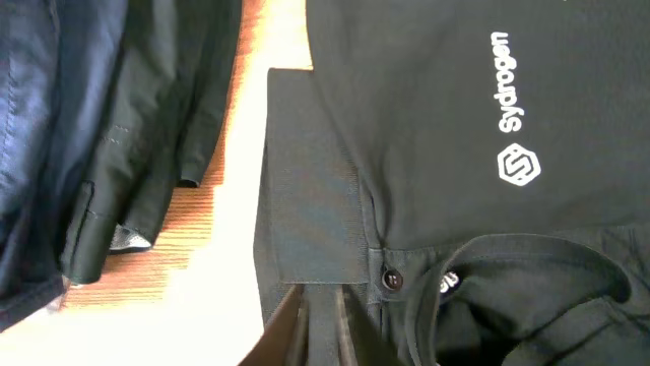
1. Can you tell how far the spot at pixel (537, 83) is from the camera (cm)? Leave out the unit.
19.5
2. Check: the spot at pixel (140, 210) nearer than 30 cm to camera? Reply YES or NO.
YES.
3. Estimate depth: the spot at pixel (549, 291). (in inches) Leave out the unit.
6.8
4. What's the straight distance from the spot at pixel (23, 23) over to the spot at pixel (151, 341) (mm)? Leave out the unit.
197
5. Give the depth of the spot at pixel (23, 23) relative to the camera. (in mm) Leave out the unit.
152
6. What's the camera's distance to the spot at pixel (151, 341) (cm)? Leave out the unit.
22.4
